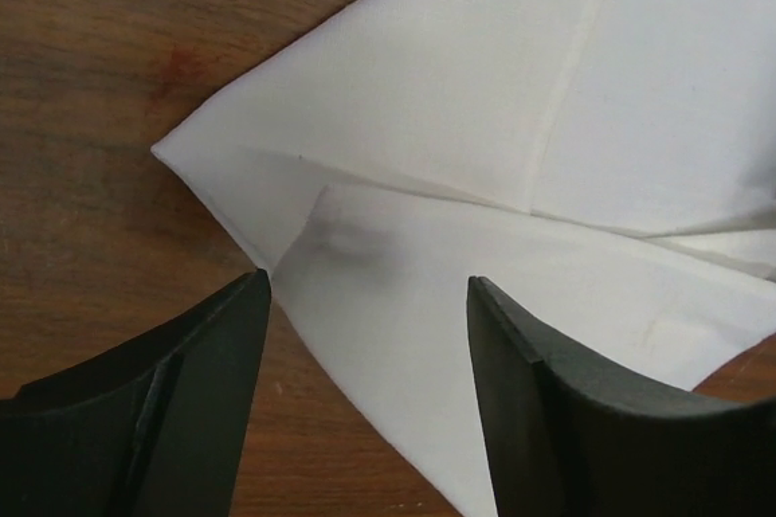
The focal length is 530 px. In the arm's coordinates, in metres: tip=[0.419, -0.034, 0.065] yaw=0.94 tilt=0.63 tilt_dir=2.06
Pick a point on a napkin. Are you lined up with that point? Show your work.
Napkin: at (564, 112)
Going straight down, the gripper lands at: (330, 230)
Error right in the picture ≈ 0.097 m
Error up in the picture ≈ 0.041 m
Picture right, in the arm's axes = (cos(yaw), sin(yaw)) = (cos(0.94), sin(0.94)) = (0.590, 0.808)
Picture up, in the arm's axes = (-sin(yaw), cos(yaw)) = (-0.808, 0.590)
Move = error right · picture right + error up · picture up = 0.097 · (0.590, 0.808) + 0.041 · (-0.808, 0.590) = (0.024, 0.103) m
Target = tip + move = (0.419, -0.034) + (0.024, 0.103) = (0.443, 0.069) m
Length of the move = √(0.024² + 0.103²) = 0.106 m
Lined up (within 0.02 m)? 0.106 ≥ 0.02, so no
